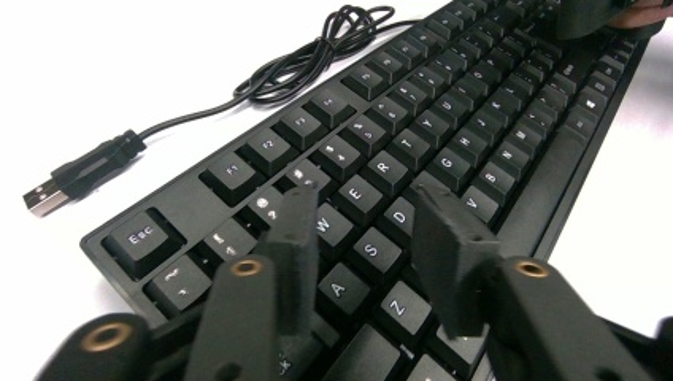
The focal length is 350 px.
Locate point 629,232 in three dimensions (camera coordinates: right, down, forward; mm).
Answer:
(146, 21, 170)

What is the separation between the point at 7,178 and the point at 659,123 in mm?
356

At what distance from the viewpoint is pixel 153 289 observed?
0.105 metres

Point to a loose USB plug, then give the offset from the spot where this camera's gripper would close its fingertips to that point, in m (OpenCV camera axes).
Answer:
[48, 194], offset (-0.119, -0.006, 0.016)

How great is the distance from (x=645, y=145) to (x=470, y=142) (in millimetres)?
134

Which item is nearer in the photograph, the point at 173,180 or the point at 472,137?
the point at 173,180

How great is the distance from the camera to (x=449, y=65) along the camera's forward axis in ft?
0.633

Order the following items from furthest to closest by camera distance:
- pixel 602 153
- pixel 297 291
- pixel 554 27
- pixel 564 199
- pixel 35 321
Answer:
1. pixel 554 27
2. pixel 602 153
3. pixel 564 199
4. pixel 35 321
5. pixel 297 291

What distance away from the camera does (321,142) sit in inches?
5.88

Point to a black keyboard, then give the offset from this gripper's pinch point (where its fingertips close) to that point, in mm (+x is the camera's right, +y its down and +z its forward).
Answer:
(443, 119), offset (43, -42, 55)

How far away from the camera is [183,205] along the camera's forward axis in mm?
123

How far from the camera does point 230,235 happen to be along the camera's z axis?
0.117 meters

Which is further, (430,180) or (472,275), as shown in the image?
(430,180)

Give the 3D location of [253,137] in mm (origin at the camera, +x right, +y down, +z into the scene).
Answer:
(-34, -22, 141)

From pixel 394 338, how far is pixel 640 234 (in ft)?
0.483

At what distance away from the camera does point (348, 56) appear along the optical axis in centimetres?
21.6

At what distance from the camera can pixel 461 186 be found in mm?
151

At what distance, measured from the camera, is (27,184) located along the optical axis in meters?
0.136

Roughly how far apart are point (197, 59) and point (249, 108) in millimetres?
49
